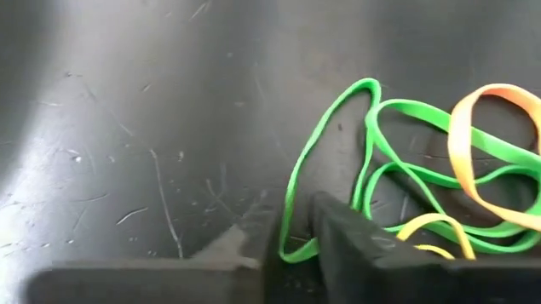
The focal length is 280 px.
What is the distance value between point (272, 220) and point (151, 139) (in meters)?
0.065

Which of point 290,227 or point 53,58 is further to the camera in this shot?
point 53,58

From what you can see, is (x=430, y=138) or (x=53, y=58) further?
(x=53, y=58)

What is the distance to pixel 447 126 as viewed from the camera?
101 millimetres

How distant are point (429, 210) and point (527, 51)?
2.97 inches

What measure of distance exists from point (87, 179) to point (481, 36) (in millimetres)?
170

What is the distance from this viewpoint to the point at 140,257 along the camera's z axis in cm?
10.2

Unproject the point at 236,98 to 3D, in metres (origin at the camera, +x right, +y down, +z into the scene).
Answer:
(-0.014, -0.022, 0.114)

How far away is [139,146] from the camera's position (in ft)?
0.369

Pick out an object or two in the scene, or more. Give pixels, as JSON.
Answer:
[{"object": "green rubber band", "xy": [364, 169]}]

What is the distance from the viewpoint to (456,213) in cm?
9.7

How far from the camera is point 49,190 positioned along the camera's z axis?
11.1cm

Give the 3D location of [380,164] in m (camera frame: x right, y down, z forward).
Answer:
(0.040, 0.005, 0.101)

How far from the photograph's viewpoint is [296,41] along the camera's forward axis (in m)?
0.117

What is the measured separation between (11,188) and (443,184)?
170mm

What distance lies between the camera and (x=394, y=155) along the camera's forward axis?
0.098 m

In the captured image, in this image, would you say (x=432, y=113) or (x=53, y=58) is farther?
(x=53, y=58)

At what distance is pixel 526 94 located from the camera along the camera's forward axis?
0.100 metres
